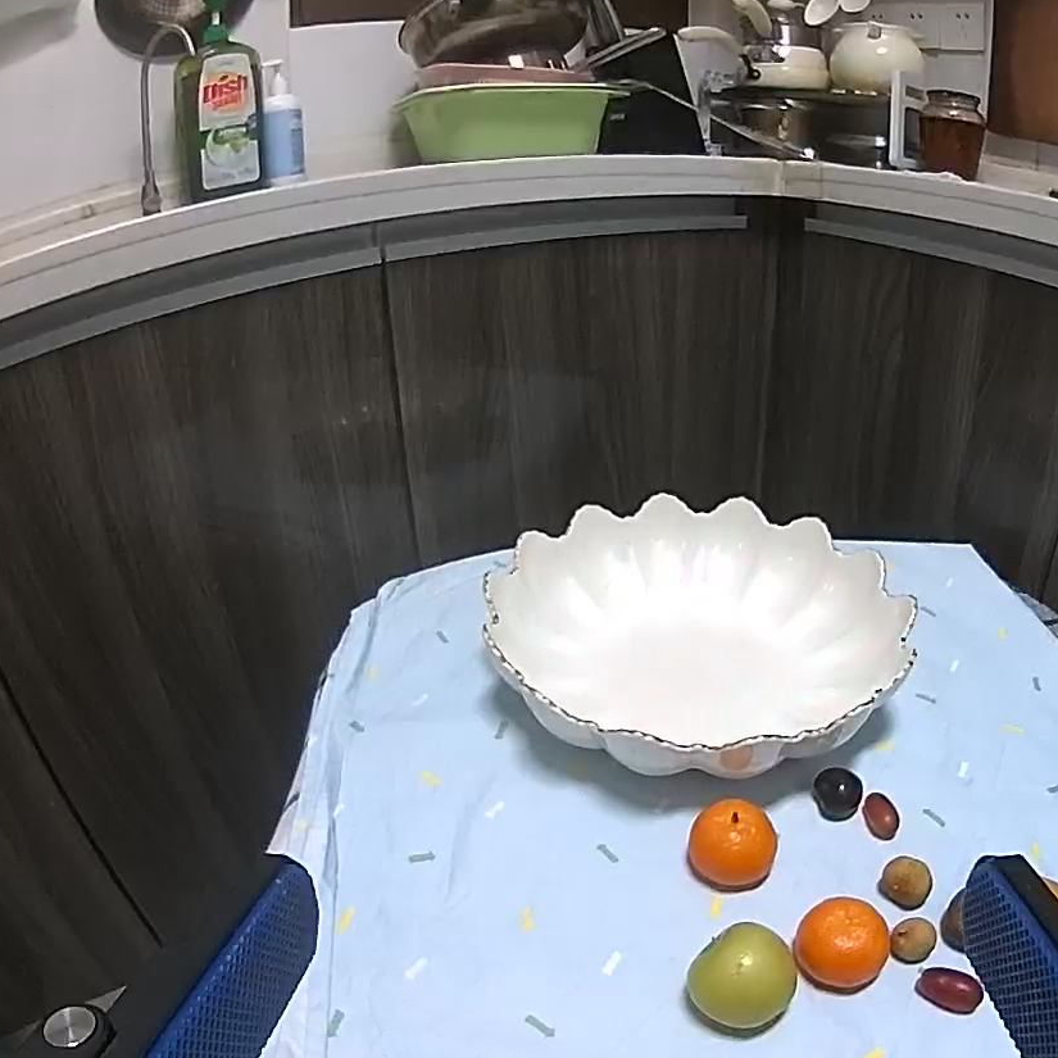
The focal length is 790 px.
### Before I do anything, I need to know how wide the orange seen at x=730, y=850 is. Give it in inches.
1.8 inches.

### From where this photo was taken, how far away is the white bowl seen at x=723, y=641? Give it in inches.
22.3 inches.

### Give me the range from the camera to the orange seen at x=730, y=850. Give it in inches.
15.0 inches.

